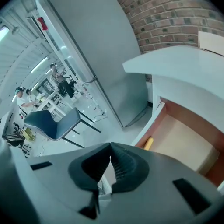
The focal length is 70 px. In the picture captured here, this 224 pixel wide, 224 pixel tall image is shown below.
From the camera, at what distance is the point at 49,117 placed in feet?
2.348

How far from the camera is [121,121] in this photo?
747 mm

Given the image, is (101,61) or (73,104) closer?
(101,61)

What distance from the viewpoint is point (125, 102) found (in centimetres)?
64.0

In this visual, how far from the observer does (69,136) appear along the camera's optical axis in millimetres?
1210

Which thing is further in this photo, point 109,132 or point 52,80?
point 52,80

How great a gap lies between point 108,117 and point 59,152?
4.370 feet

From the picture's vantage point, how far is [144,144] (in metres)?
0.236

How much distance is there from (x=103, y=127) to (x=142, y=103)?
663mm

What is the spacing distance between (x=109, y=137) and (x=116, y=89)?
0.641 m

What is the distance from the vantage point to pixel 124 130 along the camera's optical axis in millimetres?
855

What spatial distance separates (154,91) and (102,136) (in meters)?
0.910

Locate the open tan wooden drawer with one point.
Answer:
(187, 139)

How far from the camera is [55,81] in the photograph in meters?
2.070

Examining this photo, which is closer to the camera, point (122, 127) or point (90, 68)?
point (90, 68)

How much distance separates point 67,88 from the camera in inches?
97.80

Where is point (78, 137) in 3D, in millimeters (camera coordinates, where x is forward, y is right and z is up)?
(1091, -604, -473)

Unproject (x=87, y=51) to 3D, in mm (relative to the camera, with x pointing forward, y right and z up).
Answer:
(284, -140, 346)
